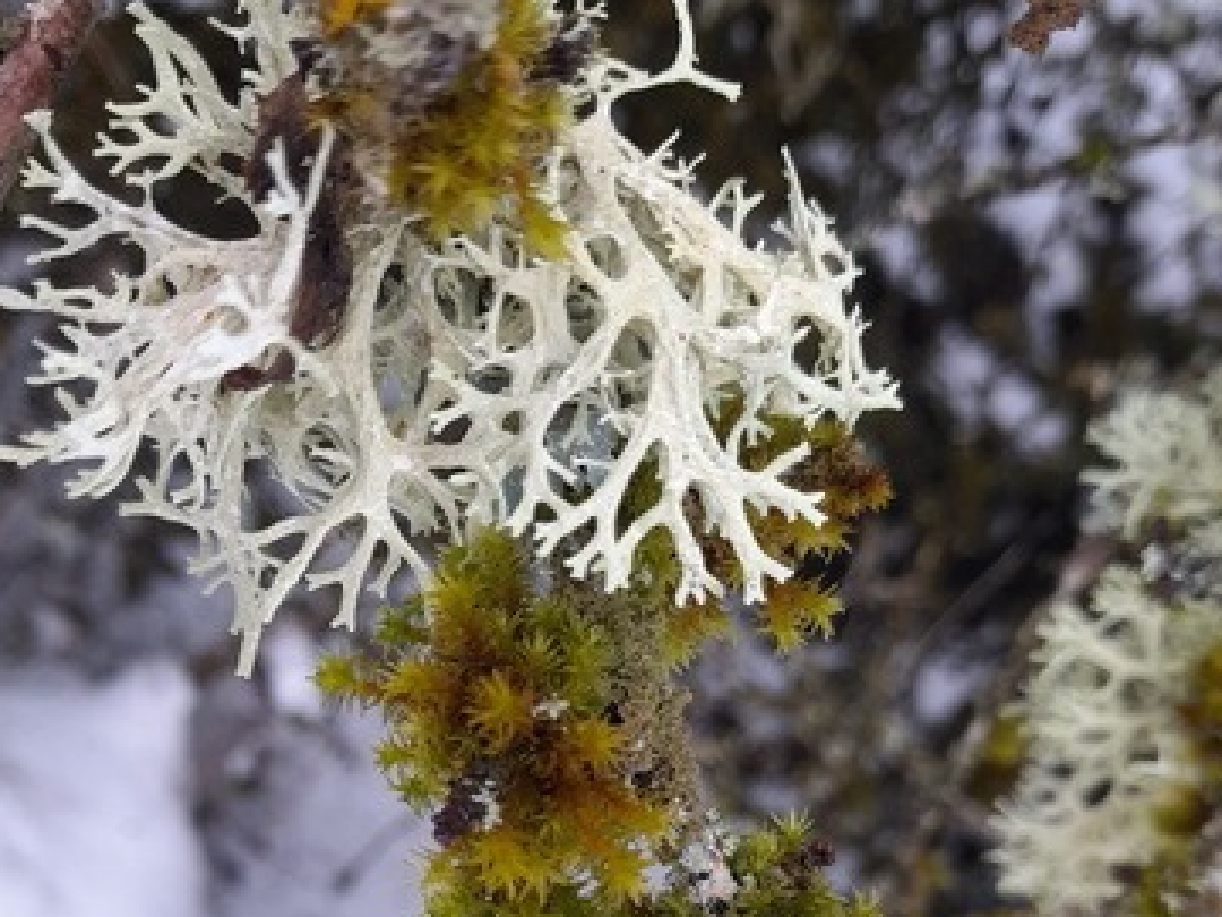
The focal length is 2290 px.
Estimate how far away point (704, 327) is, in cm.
16.6
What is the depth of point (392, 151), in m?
0.153
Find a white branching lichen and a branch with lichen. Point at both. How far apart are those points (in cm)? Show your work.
White branching lichen: pixel (422, 324), depth ≈ 16.7 cm
Branch with lichen: pixel (544, 735), depth ≈ 16.6 cm
Difference across the image ≈ 3.1 cm
Depth difference = 16.7 - 16.6 = 0.1 cm
Distance = √(difference across the image² + depth difference²) = √(3.1² + 0.1²) = 3.1 cm
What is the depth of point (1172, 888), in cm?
25.2
